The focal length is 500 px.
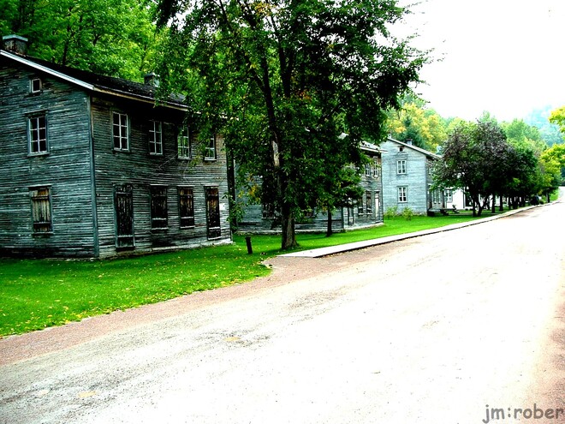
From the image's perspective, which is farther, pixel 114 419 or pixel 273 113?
pixel 273 113

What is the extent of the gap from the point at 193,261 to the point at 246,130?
676 cm

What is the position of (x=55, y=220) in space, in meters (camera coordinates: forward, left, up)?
(23.25, 10.51, -0.40)

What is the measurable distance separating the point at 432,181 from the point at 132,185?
4659 centimetres

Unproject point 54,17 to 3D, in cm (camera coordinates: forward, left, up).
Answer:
(3362, 1525, 1299)

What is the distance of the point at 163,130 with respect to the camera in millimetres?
26641

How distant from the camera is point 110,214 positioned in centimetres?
2300

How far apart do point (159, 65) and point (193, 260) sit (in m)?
8.71

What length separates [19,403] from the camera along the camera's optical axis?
17.0 feet

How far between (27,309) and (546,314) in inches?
402

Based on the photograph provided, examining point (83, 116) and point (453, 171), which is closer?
point (83, 116)

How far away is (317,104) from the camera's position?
77.8 feet

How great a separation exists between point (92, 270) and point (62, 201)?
583 cm

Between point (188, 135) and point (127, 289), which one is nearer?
point (127, 289)

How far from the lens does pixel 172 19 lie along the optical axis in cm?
2258

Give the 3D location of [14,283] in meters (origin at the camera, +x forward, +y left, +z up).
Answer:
(15.56, 8.28, -2.22)

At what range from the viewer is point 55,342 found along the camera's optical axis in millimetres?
8062

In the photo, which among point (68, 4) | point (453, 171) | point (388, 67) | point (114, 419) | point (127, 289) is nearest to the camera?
point (114, 419)

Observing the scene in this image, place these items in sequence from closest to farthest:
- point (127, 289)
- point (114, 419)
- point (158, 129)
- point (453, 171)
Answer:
point (114, 419)
point (127, 289)
point (158, 129)
point (453, 171)

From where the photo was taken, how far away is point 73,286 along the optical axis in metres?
14.5

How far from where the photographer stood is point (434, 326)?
7484 mm

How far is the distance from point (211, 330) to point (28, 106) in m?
20.3

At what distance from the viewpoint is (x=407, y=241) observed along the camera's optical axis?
25891mm
